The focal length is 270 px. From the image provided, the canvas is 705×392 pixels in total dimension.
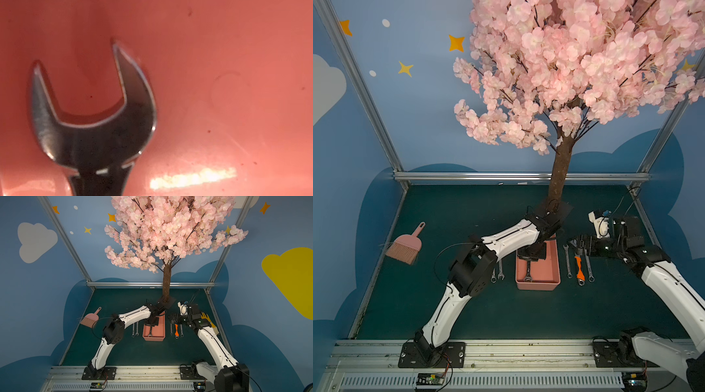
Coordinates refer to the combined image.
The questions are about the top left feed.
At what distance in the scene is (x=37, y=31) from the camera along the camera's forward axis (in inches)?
3.22

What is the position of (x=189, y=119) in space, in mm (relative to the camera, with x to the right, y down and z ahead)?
(11, 7, 104)

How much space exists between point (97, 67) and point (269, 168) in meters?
0.076

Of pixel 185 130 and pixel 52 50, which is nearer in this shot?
pixel 52 50

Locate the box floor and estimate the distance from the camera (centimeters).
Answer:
(245,92), 10.3 centimeters

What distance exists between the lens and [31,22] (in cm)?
8.1

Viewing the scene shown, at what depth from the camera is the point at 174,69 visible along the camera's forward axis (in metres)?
0.097

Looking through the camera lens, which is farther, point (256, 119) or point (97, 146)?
point (256, 119)

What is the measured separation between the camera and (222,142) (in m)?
0.110

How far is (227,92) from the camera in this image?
102 millimetres

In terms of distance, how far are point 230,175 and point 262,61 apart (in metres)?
0.044

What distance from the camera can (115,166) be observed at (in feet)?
0.264

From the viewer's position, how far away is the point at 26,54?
8.4cm

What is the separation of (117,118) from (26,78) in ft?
0.110

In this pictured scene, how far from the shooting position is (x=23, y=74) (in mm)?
86

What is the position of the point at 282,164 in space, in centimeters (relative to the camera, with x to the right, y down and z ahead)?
(4.7, 2.4, 11.6)

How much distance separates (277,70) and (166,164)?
0.050 metres
